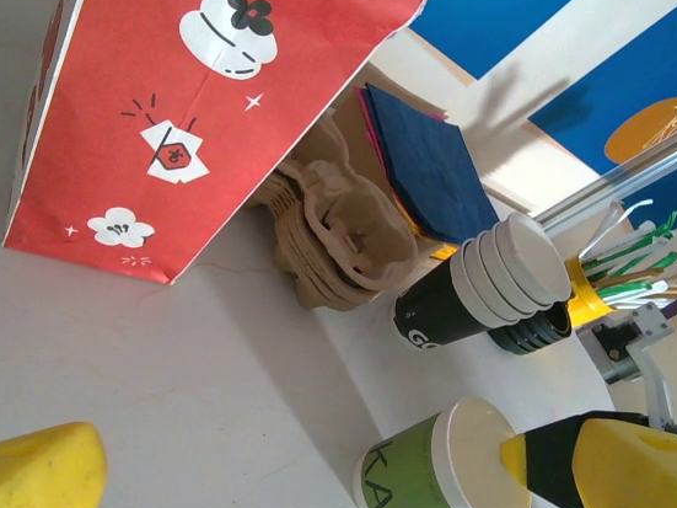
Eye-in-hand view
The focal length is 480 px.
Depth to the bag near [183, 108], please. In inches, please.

Its depth is about 8.9 in.

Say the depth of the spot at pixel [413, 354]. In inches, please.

19.6 in from the camera.

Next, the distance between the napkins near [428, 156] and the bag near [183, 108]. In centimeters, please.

It comes to 41.3 cm.

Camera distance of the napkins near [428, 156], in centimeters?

Close to 59.4 cm.

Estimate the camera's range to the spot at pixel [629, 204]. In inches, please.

It's roughly 34.9 in from the lens.

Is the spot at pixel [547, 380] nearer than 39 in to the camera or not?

Yes.

